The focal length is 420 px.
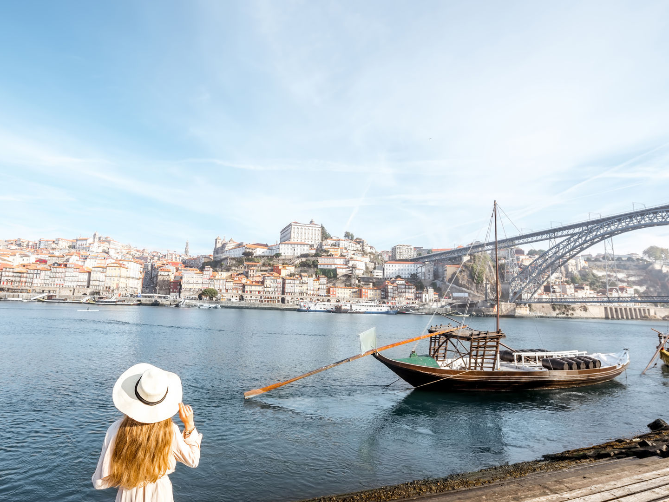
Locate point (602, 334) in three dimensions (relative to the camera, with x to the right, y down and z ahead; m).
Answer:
(31.50, 10.00, 53.47)

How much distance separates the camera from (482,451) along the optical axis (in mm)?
9969

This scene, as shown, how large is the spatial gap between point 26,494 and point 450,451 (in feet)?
27.5

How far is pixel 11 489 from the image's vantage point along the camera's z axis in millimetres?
6711

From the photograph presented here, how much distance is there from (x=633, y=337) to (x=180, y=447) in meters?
59.9

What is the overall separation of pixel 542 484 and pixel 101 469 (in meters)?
5.73

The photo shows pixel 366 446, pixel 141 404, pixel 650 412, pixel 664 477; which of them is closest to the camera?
pixel 141 404

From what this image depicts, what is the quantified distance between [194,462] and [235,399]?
460 inches

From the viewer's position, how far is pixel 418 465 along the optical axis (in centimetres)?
881

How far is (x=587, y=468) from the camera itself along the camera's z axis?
6.80m

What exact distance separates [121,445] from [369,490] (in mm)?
5967

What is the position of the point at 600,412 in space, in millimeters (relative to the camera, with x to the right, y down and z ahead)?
(8414, 5161, 14348)

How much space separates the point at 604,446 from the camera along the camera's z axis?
9.34m

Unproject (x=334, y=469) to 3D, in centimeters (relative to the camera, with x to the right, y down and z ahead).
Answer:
(-3, 426, 827)

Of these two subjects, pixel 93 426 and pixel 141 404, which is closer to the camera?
pixel 141 404

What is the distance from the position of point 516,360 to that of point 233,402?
37.8ft

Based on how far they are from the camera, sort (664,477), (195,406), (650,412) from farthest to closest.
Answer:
(650,412), (195,406), (664,477)

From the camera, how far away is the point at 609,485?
534 centimetres

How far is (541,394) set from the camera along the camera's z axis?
16451 mm

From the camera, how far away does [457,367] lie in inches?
634

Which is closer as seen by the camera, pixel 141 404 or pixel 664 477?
pixel 141 404

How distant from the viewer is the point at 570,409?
14.6 metres

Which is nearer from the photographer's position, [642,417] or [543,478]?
[543,478]
